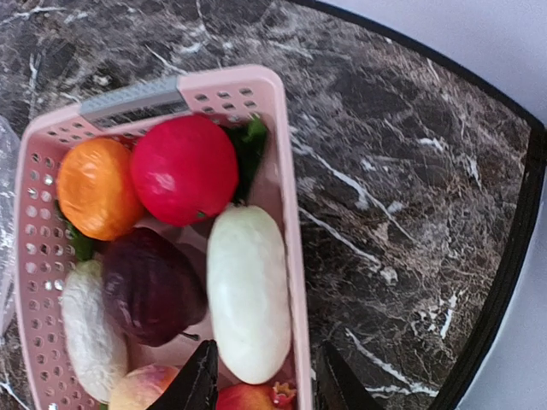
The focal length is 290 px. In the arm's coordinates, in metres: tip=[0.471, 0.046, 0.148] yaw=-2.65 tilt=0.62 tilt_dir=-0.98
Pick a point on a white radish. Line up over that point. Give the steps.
White radish: at (248, 290)
Where the gripper would land: (277, 311)
Gap right in the picture ≈ -0.017 m
Gap up in the picture ≈ 0.013 m
Picture right, in the arm's axes = (cos(yaw), sin(yaw)) = (cos(-2.65), sin(-2.65)) = (-0.882, -0.472)
Picture up, in the arm's axes = (-sin(yaw), cos(yaw)) = (0.472, -0.882)
Move = gap right × picture right + gap up × picture up = -0.017 × (-0.882, -0.472) + 0.013 × (0.472, -0.882) = (0.021, -0.003) m
Target = tip + move = (0.471, 0.046) + (0.021, -0.003) = (0.492, 0.043) m
Length of the move = √(0.021² + (-0.003)²) = 0.021 m
Already lined up (within 0.02 m)? 0.021 ≥ 0.02, so no
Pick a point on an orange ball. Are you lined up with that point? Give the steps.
Orange ball: at (99, 201)
Where the gripper would land: (277, 311)
Gap right in the picture ≈ -0.125 m
Gap up in the picture ≈ 0.071 m
Picture right, in the arm's axes = (cos(yaw), sin(yaw)) = (cos(-2.65), sin(-2.65)) = (-0.882, -0.472)
Picture up, in the arm's axes = (-sin(yaw), cos(yaw)) = (0.472, -0.882)
Move = gap right × picture right + gap up × picture up = -0.125 × (-0.882, -0.472) + 0.071 × (0.472, -0.882) = (0.144, -0.004) m
Target = tip + move = (0.471, 0.046) + (0.144, -0.004) = (0.615, 0.042) m
Length of the move = √(0.144² + (-0.004)²) = 0.144 m
Lined up (within 0.02 m)? 0.144 ≥ 0.02, so no
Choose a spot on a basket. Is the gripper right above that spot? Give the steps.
Basket: at (228, 94)
Where the gripper would land: (277, 311)
Gap right in the picture ≈ -0.028 m
Gap up in the picture ≈ 0.136 m
Picture right, in the arm's axes = (cos(yaw), sin(yaw)) = (cos(-2.65), sin(-2.65)) = (-0.882, -0.472)
Picture up, in the arm's axes = (-sin(yaw), cos(yaw)) = (0.472, -0.882)
Move = gap right × picture right + gap up × picture up = -0.028 × (-0.882, -0.472) + 0.136 × (0.472, -0.882) = (0.089, -0.107) m
Target = tip + move = (0.471, 0.046) + (0.089, -0.107) = (0.560, -0.061) m
Length of the move = √(0.089² + (-0.107)²) = 0.139 m
Lined up (within 0.02 m)? 0.139 ≥ 0.02, so no
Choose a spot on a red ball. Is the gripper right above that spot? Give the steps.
Red ball: at (185, 175)
Where the gripper would land: (277, 311)
Gap right in the picture ≈ -0.054 m
Gap up in the picture ≈ 0.083 m
Picture right, in the arm's axes = (cos(yaw), sin(yaw)) = (cos(-2.65), sin(-2.65)) = (-0.882, -0.472)
Picture up, in the arm's axes = (-sin(yaw), cos(yaw)) = (0.472, -0.882)
Move = gap right × picture right + gap up × picture up = -0.054 × (-0.882, -0.472) + 0.083 × (0.472, -0.882) = (0.087, -0.048) m
Target = tip + move = (0.471, 0.046) + (0.087, -0.048) = (0.558, -0.002) m
Length of the move = √(0.087² + (-0.048)²) = 0.099 m
Lined up (within 0.02 m)? 0.099 ≥ 0.02, so no
